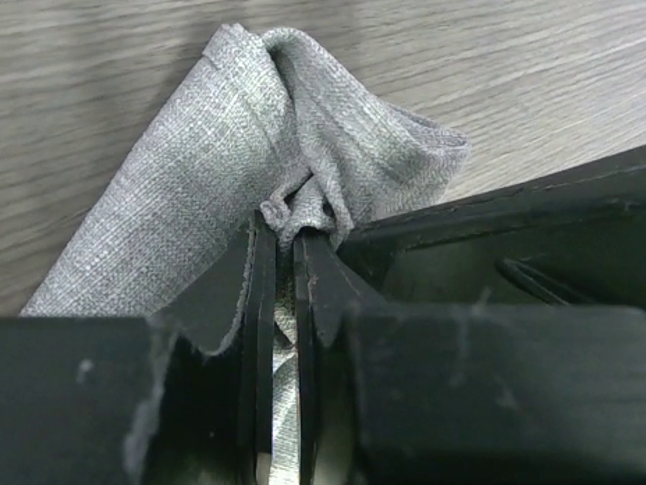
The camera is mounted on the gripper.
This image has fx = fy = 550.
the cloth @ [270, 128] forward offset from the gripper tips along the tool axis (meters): 0.012
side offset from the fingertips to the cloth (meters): left by 0.003
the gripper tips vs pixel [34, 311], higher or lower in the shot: higher
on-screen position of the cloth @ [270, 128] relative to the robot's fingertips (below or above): above
